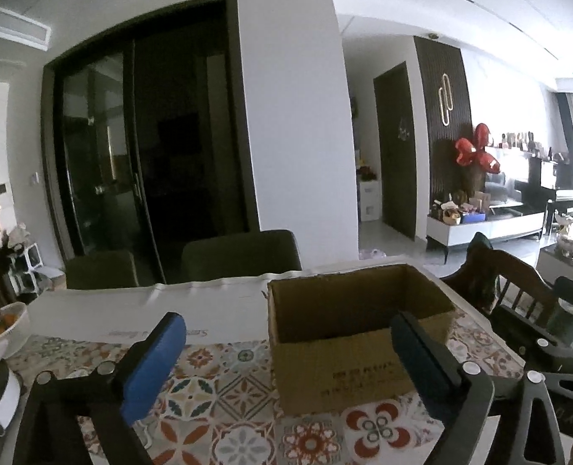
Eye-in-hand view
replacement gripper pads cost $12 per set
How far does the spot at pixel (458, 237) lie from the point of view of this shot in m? About 2.03 metres.
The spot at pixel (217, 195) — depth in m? About 1.59 metres.
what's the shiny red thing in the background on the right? It looks like a red balloon, or a small bunch of them.
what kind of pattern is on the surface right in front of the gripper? floral, tile-style pattern
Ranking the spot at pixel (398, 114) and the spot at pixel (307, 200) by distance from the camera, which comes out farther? The spot at pixel (398, 114).
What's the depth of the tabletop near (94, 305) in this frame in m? About 0.62 metres.
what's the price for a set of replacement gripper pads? $12 per set
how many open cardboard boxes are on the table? one
